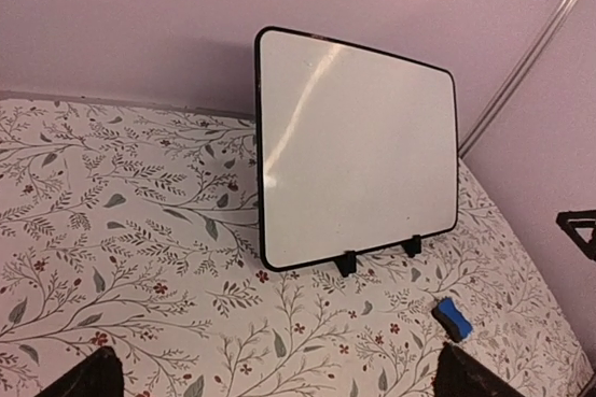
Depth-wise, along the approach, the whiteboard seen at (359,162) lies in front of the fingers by 15.5 inches.
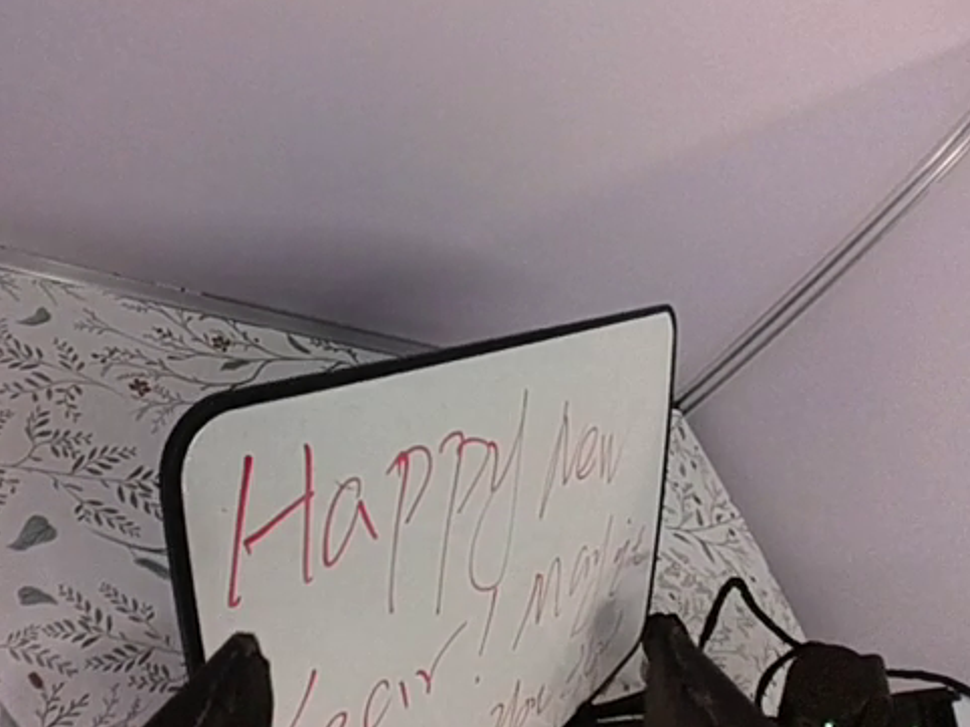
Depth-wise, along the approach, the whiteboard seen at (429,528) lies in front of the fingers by 6.1 inches.
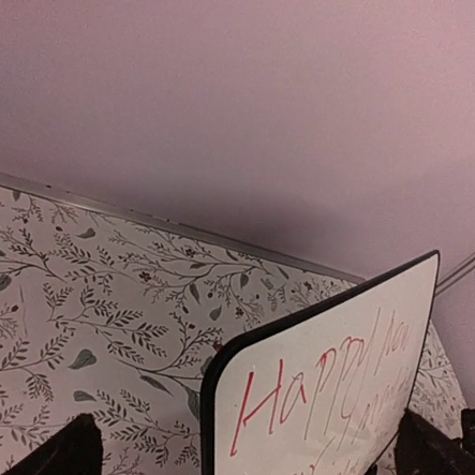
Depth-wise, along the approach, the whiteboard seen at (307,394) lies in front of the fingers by 4.0 inches.
